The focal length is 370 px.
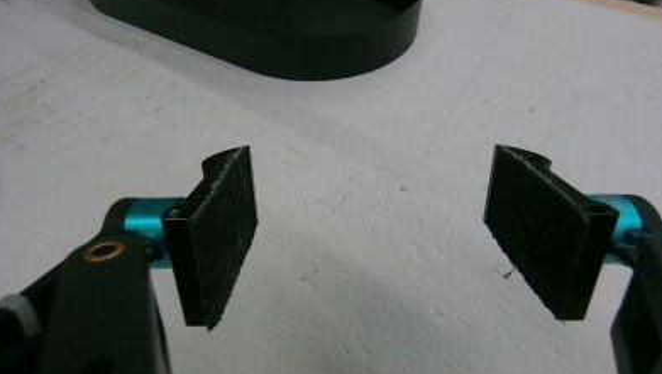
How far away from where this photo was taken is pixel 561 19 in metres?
0.278

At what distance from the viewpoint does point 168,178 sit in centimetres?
18.2

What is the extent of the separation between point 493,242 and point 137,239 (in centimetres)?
13.5

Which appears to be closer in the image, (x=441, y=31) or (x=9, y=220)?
(x=9, y=220)

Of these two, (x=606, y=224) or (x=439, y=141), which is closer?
(x=606, y=224)

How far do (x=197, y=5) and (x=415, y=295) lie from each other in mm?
284

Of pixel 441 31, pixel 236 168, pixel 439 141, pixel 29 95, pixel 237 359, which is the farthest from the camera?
pixel 441 31

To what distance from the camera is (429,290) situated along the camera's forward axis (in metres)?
0.142

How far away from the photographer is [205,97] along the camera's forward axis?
0.223m

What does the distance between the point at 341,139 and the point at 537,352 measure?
0.129 meters

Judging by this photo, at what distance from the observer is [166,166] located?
0.187 m

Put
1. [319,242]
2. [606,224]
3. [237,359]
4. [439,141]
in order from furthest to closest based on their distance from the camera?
1. [439,141]
2. [319,242]
3. [237,359]
4. [606,224]

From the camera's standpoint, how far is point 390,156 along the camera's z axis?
18.8 cm

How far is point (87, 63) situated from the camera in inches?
9.81

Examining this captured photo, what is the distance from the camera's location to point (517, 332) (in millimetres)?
131

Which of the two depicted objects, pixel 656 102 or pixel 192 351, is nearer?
pixel 192 351

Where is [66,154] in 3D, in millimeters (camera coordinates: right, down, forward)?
(-138, -17, 195)

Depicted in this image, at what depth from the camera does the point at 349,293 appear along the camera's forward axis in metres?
0.142

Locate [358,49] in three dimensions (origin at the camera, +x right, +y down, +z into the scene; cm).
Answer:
(1.6, -8.2, 22.0)

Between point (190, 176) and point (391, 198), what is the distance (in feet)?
0.323

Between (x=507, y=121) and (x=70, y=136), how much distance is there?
0.241 meters

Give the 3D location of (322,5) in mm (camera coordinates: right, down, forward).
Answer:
(-7, -146, 297)

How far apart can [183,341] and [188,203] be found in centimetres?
8.1
